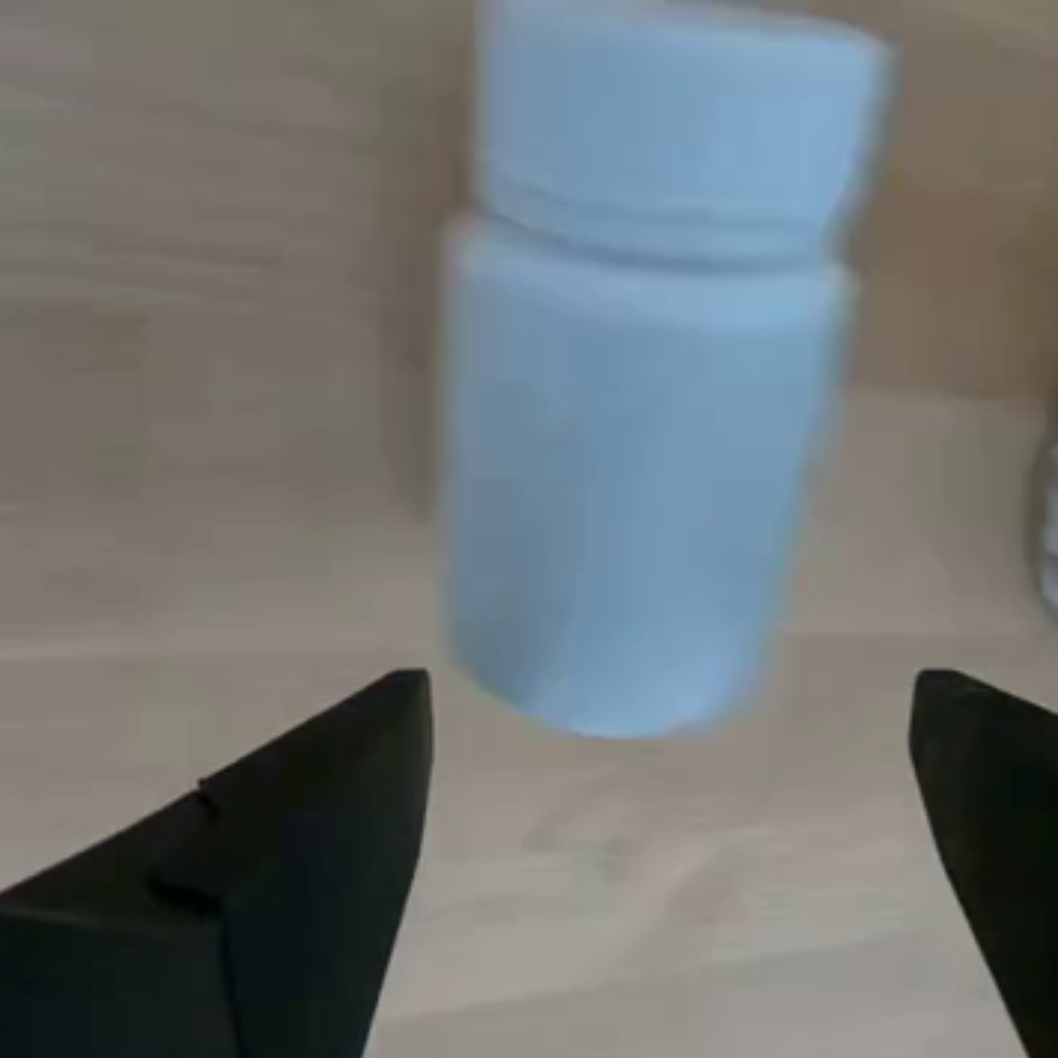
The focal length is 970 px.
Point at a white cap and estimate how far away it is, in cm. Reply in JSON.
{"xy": [678, 117], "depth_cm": 7.6}
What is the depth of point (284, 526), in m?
0.122
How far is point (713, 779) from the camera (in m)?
0.185
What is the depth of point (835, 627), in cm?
17.0
